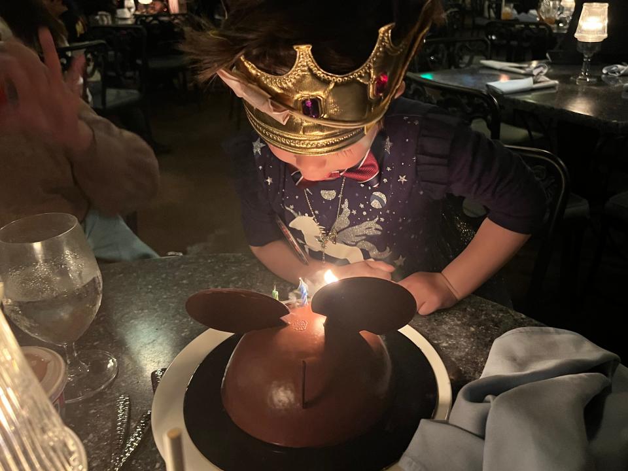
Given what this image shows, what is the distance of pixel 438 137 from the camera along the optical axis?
923 millimetres

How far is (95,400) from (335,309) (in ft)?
1.06

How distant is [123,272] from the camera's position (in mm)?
874

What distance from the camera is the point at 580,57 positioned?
276 centimetres

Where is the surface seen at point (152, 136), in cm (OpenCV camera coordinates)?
(-132, -81, 430)

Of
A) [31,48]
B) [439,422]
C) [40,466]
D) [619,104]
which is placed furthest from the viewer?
[619,104]

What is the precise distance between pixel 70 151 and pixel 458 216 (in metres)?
0.82

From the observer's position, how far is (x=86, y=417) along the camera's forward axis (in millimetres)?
595

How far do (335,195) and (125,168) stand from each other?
443mm

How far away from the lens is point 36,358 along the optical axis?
0.55m

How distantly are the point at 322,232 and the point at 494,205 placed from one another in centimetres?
34

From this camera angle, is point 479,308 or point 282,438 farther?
point 479,308

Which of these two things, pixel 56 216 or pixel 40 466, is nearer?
pixel 40 466

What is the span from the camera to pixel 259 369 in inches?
20.3

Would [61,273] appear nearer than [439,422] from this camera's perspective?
No

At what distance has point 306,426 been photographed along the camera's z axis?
1.63 feet

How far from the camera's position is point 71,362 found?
2.22 feet

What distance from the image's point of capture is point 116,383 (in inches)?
25.2

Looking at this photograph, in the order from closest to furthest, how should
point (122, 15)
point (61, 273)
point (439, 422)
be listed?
point (439, 422) → point (61, 273) → point (122, 15)

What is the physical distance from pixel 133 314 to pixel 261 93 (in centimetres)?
37

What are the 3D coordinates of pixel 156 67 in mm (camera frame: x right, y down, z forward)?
(-1324, -1417, 4434)

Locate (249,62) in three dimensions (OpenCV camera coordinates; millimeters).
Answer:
(-86, -231, 704)

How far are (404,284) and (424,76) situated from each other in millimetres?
2059
